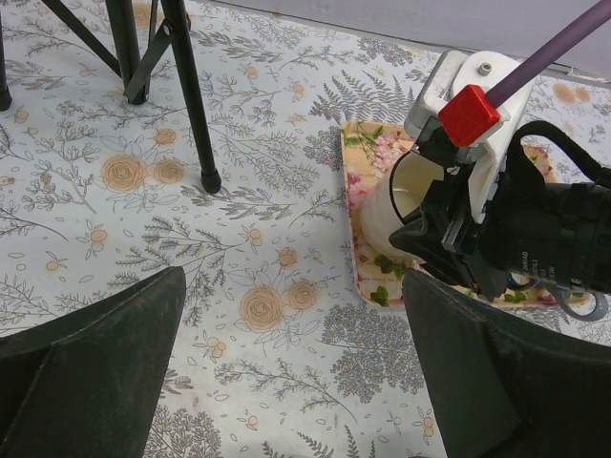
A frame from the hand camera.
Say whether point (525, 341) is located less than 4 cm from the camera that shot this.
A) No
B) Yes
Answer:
A)
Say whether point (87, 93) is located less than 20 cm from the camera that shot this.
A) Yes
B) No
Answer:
B)
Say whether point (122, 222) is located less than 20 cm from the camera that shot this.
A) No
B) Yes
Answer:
A)
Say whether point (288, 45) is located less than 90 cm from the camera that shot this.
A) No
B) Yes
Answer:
B)
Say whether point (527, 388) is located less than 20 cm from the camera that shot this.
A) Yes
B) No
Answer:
A)
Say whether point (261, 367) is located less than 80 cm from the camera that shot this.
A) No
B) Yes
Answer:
B)
